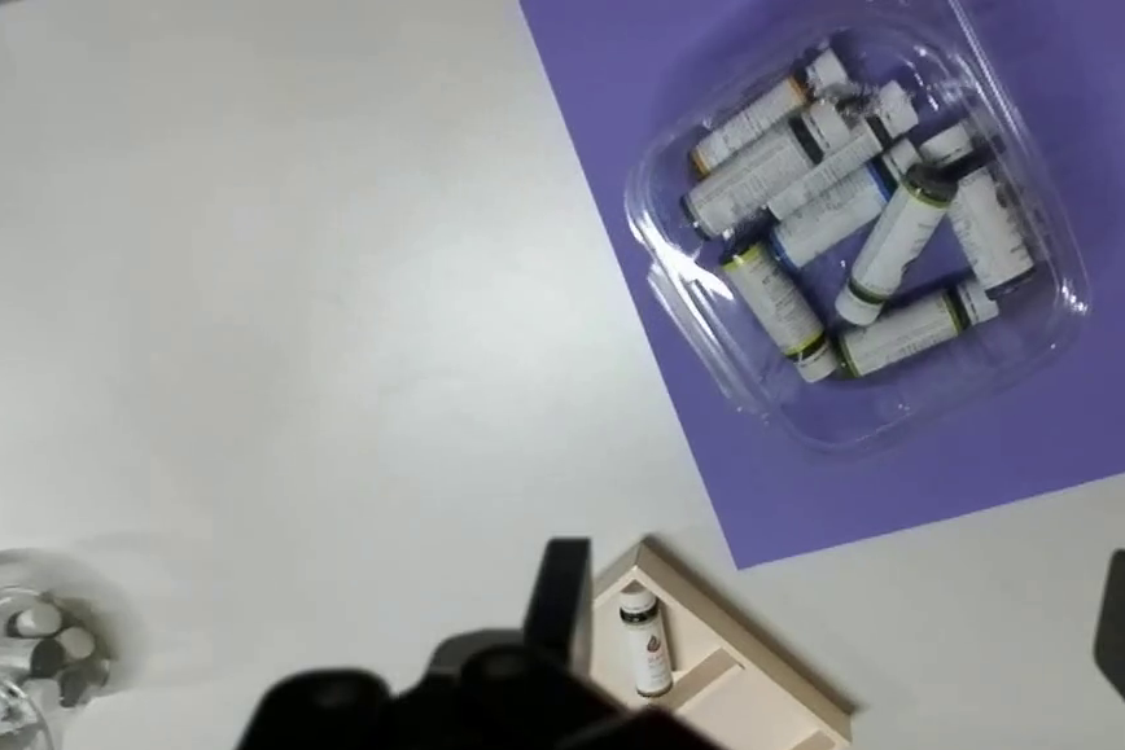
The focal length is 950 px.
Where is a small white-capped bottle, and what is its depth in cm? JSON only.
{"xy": [815, 79], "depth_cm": 41.8}
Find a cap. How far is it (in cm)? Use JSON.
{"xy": [637, 600], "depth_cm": 54.8}
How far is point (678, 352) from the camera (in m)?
0.501
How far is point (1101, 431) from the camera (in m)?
0.499
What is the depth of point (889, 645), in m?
0.576
